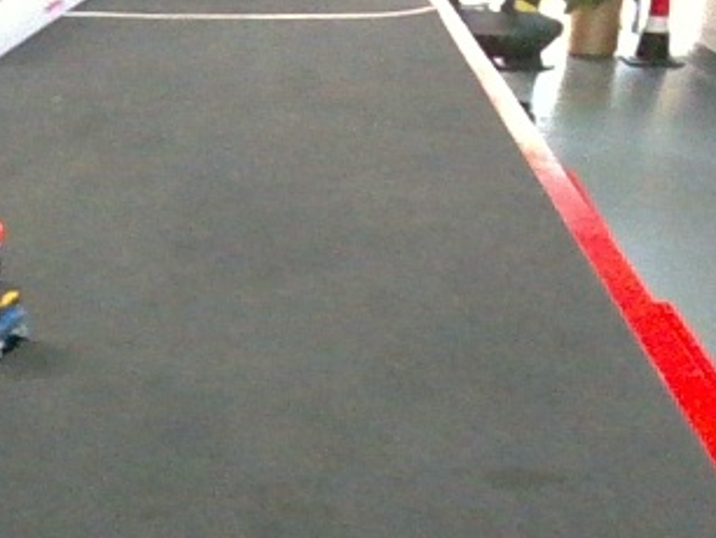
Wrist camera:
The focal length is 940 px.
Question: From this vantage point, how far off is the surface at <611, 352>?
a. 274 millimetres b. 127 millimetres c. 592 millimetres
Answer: c

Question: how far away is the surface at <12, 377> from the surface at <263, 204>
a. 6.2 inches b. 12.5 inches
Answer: b

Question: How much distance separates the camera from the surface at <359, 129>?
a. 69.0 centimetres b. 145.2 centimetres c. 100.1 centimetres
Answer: c

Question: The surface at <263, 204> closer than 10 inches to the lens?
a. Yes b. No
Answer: b

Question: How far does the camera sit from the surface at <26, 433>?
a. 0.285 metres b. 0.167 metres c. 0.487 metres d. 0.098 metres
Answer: c

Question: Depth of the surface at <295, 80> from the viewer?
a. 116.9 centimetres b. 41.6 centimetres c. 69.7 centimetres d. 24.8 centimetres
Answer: a

